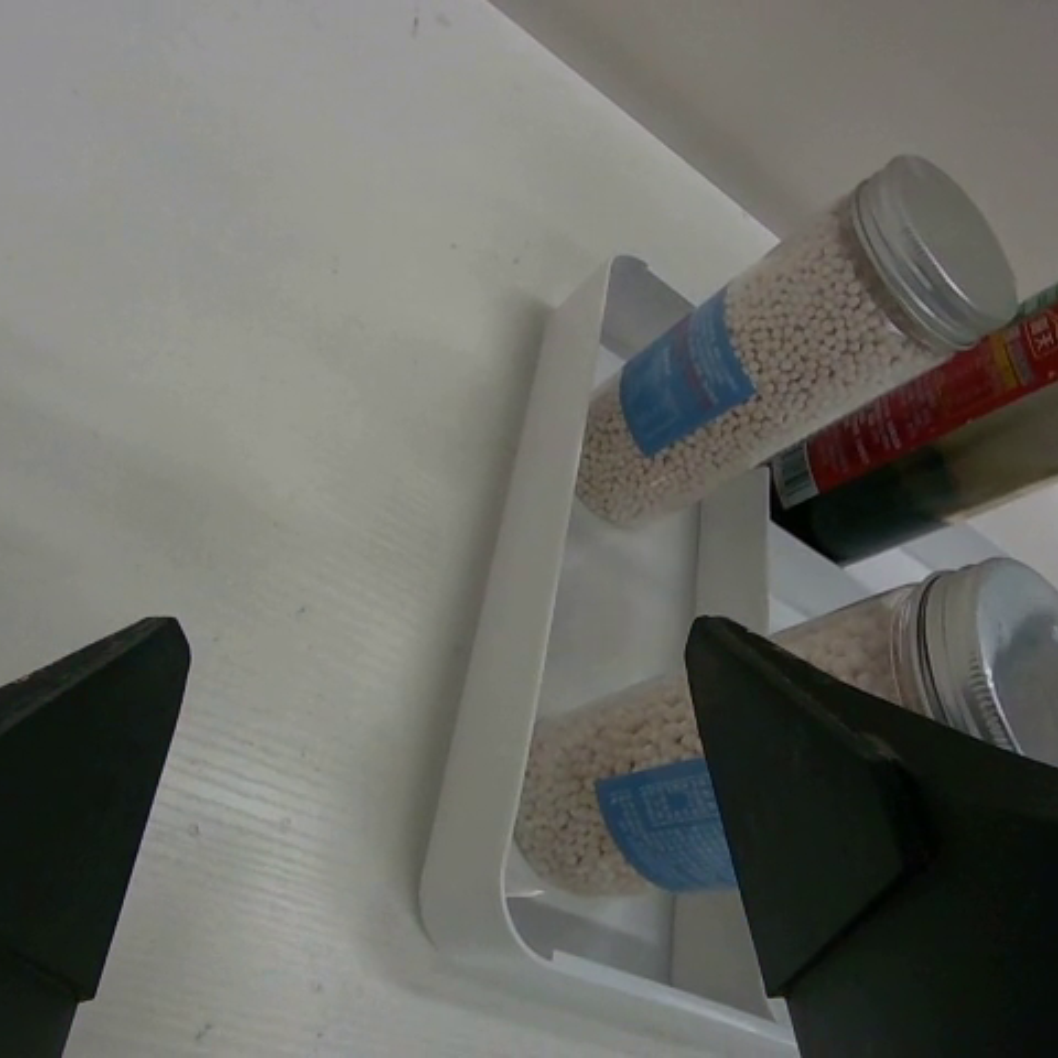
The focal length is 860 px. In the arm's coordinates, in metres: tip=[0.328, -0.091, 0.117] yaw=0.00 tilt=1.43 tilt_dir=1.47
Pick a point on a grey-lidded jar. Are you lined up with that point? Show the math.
Grey-lidded jar: at (895, 276)
Spot straight below the gripper: (221, 769)
Offset right in the picture ~ 0.118 m
Offset up in the picture ~ 0.117 m
Picture right, in the arm's axes = (cos(yaw), sin(yaw)) = (cos(0.00), sin(0.00)) = (1.000, 0.000)
Picture up, in the arm's axes = (-sin(yaw), cos(yaw)) = (0.000, 1.000)
Move = offset right * picture right + offset up * picture up = 0.118 * (1.000, 0.000) + 0.117 * (0.000, 1.000) = (0.118, 0.117) m
New position = tip + move = (0.328, -0.091) + (0.118, 0.117) = (0.446, 0.026) m
Distance to move = sqrt(0.118**2 + 0.117**2) = 0.166 m
Lined up (within 0.02 m)? 0.166 >= 0.02, so no
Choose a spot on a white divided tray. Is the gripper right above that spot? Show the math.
White divided tray: at (591, 607)
Spot straight below the gripper: (221, 769)
Offset right in the picture ~ 0.130 m
Offset up in the picture ~ 0.078 m
Picture right, in the arm's axes = (cos(yaw), sin(yaw)) = (cos(0.00), sin(0.00)) = (1.000, 0.000)
Picture up, in the arm's axes = (-sin(yaw), cos(yaw)) = (0.000, 1.000)
Move = offset right * picture right + offset up * picture up = 0.130 * (1.000, 0.000) + 0.078 * (0.000, 1.000) = (0.130, 0.078) m
New position = tip + move = (0.328, -0.091) + (0.130, 0.078) = (0.458, -0.013) m
Distance to move = sqrt(0.130**2 + 0.078**2) = 0.152 m
Lined up (within 0.02 m)? 0.152 >= 0.02, so no
